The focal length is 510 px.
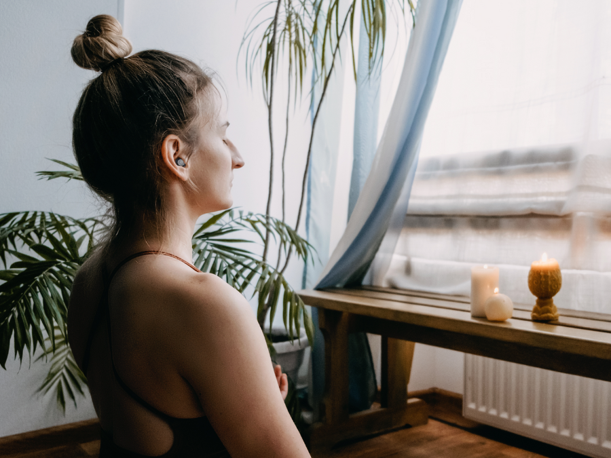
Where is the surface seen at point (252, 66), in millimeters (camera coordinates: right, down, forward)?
(-221, -680, 2155)

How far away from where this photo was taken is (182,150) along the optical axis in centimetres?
69

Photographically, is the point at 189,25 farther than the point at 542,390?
Yes

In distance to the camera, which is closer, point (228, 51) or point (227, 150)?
point (227, 150)

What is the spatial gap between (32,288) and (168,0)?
1364 millimetres

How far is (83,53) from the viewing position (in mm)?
734

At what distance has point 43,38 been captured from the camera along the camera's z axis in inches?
75.2

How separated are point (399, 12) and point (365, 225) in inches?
37.8

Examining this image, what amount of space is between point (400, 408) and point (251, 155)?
127cm

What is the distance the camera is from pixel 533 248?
165 cm

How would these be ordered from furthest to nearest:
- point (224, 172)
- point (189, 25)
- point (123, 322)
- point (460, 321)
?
1. point (189, 25)
2. point (460, 321)
3. point (224, 172)
4. point (123, 322)

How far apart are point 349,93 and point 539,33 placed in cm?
93

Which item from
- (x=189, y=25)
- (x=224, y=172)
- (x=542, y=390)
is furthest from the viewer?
(x=189, y=25)

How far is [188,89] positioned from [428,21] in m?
1.28

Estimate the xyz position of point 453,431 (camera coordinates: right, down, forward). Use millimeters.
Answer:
(577, 786, 1949)

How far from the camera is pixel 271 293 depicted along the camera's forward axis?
201 centimetres

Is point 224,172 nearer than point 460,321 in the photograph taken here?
Yes

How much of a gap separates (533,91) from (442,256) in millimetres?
669

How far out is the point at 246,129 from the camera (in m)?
2.35

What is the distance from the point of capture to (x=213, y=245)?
1.58m

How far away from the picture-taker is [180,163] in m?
0.69

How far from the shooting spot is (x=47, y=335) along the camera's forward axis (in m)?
1.86

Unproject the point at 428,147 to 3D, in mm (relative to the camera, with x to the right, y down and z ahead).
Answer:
(488, -322, 1989)
